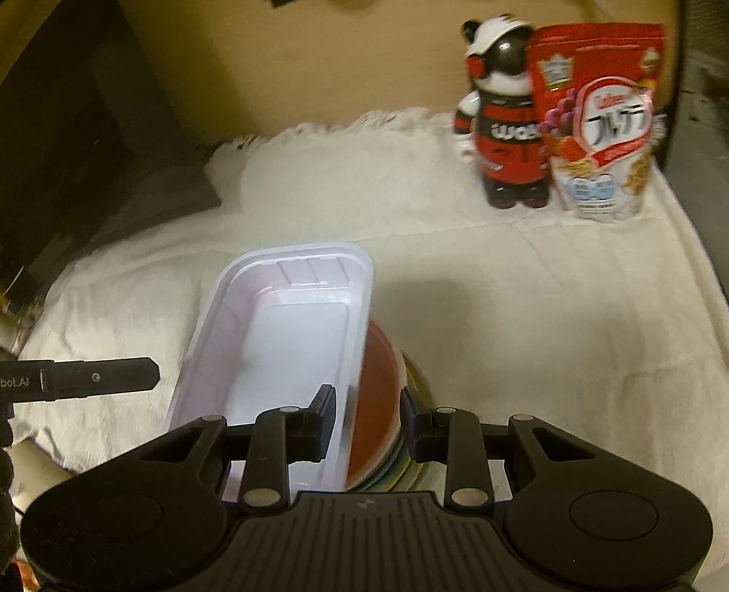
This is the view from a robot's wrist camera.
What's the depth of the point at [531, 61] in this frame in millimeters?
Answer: Roughly 239 millimetres.
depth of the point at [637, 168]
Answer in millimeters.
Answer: Roughly 299 millimetres.
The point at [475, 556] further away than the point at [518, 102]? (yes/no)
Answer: No.
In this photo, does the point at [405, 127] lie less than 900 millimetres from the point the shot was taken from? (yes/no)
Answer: Yes.
